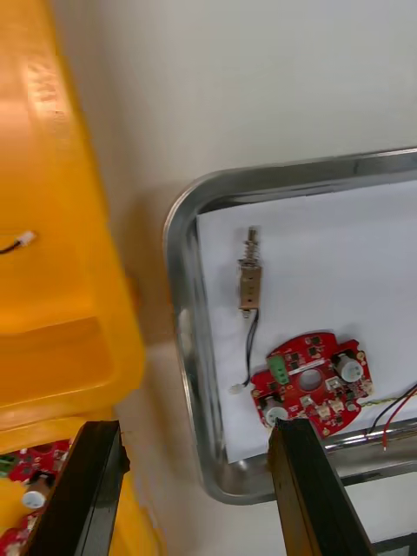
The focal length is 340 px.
**Question:** Please report the distance between the lens and the spot at pixel x=265, y=222. Measure in mm.
**Answer:** Around 217 mm.

**Question:** How far away does the spot at pixel x=388, y=418 sit from the point where this was shot in mm?
**Answer:** 296 mm from the camera.

**Question:** how far away is the spot at pixel x=265, y=222 from the spot at pixel x=268, y=67
Measure in mm.
**Answer:** Roughly 88 mm in a straight line.

**Question:** Guess how far the spot at pixel x=129, y=350 is from the lens. Measure in mm.
**Answer:** Close to 163 mm.

**Question:** What distance separates the spot at pixel x=287, y=396 from the camera in mm?
**Answer:** Its depth is about 259 mm.

**Question:** am i right that the spot at pixel x=341, y=252 is further from camera than the spot at pixel x=291, y=102
**Answer:** Yes.

**Question:** The spot at pixel x=268, y=67 is how far from the camera in mm?
**Answer:** About 189 mm from the camera.

**Question:** How far is the spot at pixel x=129, y=350 to the spot at pixel x=388, y=418 in mm?
**Answer:** My estimate is 256 mm.

